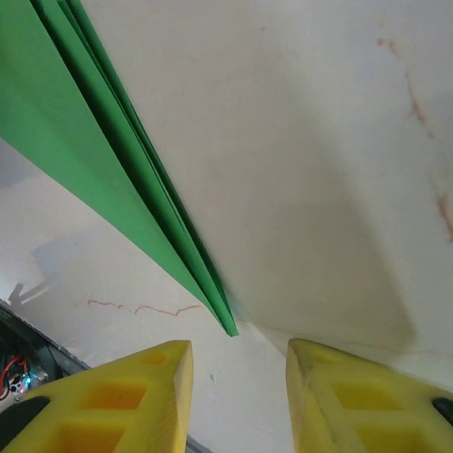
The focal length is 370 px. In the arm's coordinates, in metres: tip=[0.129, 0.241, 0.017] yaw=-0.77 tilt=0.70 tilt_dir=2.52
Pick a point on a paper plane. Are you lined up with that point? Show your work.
Paper plane: at (48, 123)
Going straight down, the gripper lands at: (262, 337)
Error right in the image: about -0.089 m
Error up in the image: about 0.042 m
Image right, in the arm's axes = (cos(yaw), sin(yaw)) = (cos(-0.77), sin(-0.77)) = (0.718, -0.696)
Image up, in the arm's axes = (-sin(yaw), cos(yaw)) = (0.696, 0.718)
Move = error right * image right + error up * image up = -0.089 * (0.718, -0.696) + 0.042 * (0.696, 0.718) = (-0.035, 0.092) m
Goal = tip + move = (0.129, 0.241) + (-0.035, 0.092) = (0.094, 0.333) m
Distance to move = sqrt((-0.035)^2 + 0.092^2) = 0.098 m
Lined up (within 0.02 m)? 0.098 >= 0.02, so no
